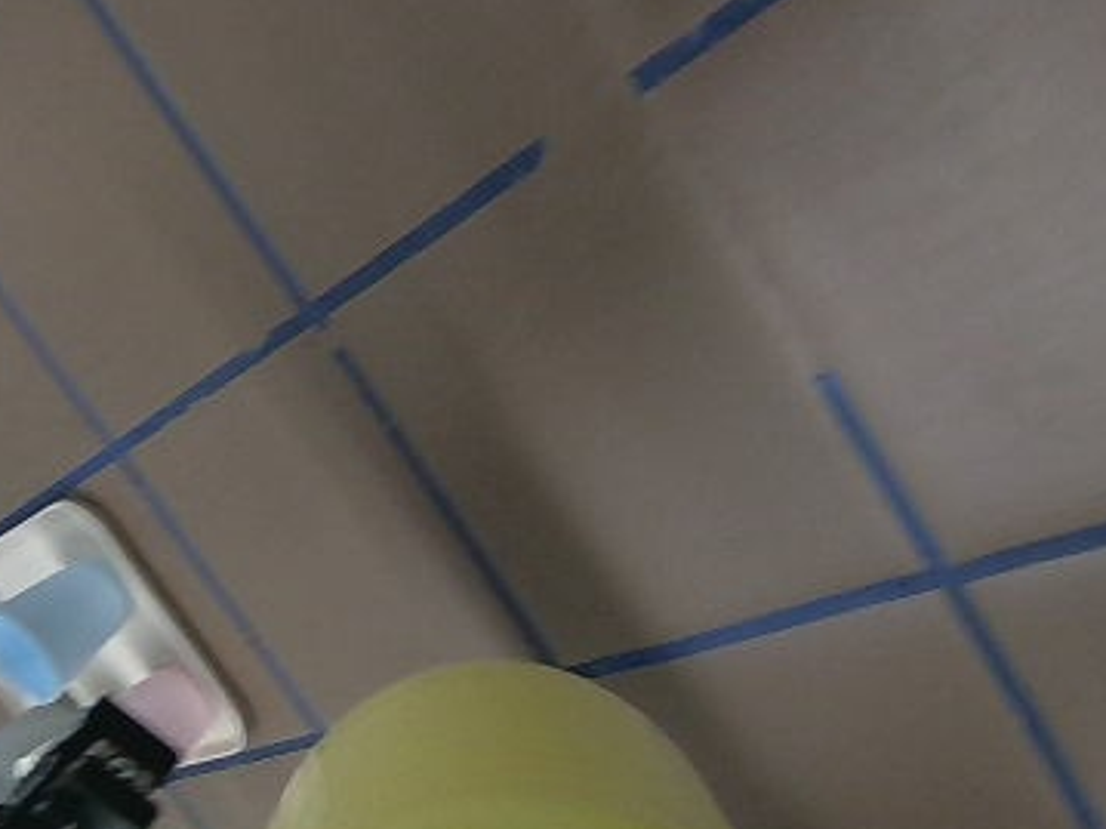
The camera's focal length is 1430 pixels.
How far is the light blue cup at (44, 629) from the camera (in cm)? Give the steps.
Physical size ≈ 10.6 cm
Opposite edges: (0, 674), (106, 568)
Apparent size = √((106 - 0)² + (674 - 568)²) = 150 px
Depth = focal length × physical size / apparent size = 1430 × 10.6 / 150 = 101.1 cm
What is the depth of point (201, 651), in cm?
100.1
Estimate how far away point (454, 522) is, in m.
0.766
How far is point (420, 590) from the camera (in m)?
0.817
